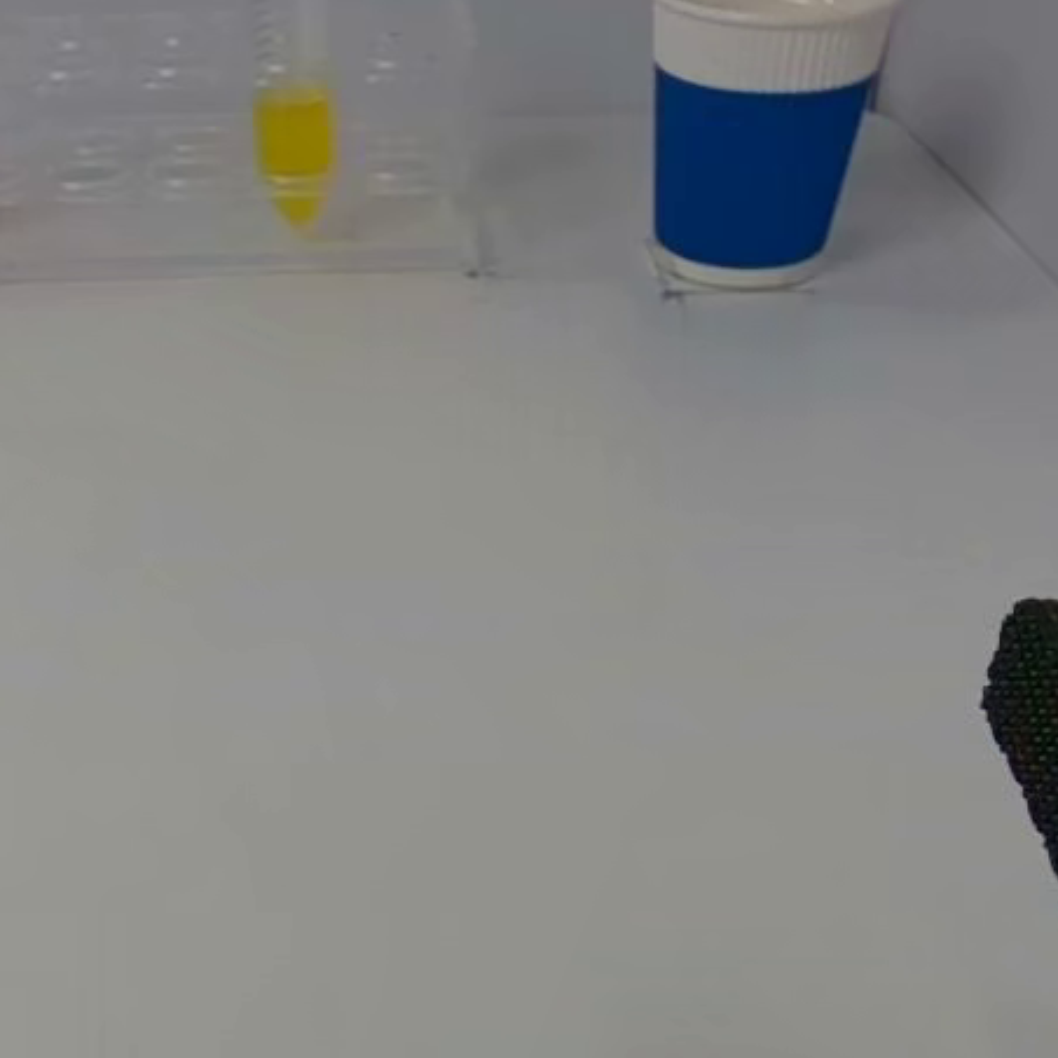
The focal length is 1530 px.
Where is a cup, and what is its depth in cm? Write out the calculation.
Position in the image: (773, 24)
Opposite edges: (656, 122), (857, 122)
Size in pixels = 857 − 656 = 201 px
Physical size ≈ 6.2 cm
Depth = focal length × physical size / size in pixels = 1530 × 6.2 / 201 = 47.2 cm
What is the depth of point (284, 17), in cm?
64.8
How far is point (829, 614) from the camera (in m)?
0.368
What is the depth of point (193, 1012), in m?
0.277
